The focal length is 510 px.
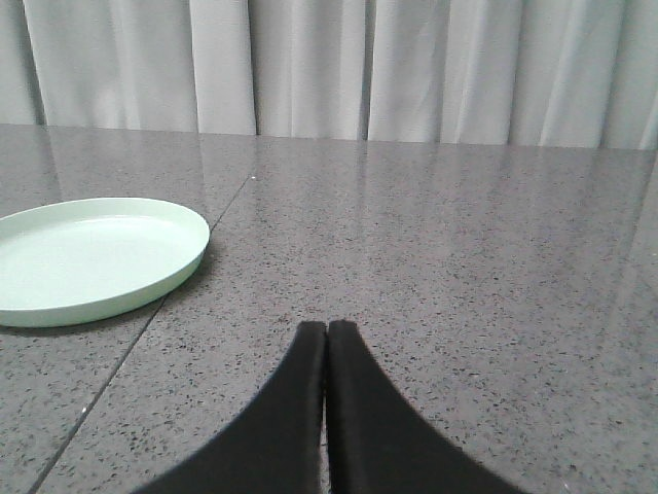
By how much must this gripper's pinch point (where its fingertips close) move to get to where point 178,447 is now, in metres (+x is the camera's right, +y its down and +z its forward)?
(-0.069, 0.070, 0.115)

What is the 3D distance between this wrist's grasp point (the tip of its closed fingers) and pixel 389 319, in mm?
217

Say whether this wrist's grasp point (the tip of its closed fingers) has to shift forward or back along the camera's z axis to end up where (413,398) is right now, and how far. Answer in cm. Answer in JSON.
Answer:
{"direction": "forward", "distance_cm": 14.6}

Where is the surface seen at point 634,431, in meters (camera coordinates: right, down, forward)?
(0.150, 0.098, 0.250)

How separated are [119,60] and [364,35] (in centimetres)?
36.7

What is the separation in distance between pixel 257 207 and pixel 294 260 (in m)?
0.121

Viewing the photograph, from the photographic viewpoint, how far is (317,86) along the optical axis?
0.749 meters

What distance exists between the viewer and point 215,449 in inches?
2.67

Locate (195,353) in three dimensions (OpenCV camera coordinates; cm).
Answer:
(-7.6, 7.1, 29.6)

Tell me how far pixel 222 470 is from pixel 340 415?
0.95 inches

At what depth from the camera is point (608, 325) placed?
331 millimetres

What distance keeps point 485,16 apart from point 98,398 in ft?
2.186

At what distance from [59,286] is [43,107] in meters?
0.556

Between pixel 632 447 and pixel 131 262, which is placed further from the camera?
pixel 131 262

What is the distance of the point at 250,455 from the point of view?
0.217 feet

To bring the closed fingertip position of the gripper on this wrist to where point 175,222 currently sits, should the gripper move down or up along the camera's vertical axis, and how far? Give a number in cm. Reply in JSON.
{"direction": "up", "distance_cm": 3.7}

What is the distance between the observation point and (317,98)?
75.6 cm

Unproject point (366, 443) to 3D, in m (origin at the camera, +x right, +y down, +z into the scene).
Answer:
(0.005, 0.029, 0.070)

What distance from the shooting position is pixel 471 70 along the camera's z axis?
726 mm

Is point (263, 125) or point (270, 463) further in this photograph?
point (263, 125)

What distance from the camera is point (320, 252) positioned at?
0.417 meters

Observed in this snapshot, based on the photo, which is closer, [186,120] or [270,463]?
[270,463]

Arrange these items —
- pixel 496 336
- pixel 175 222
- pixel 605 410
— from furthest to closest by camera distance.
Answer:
pixel 175 222
pixel 496 336
pixel 605 410

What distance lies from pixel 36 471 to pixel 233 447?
0.205m

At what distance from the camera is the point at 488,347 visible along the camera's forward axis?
0.307m

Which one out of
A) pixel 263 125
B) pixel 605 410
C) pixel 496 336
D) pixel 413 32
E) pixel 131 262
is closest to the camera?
pixel 605 410

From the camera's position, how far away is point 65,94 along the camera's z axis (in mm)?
776
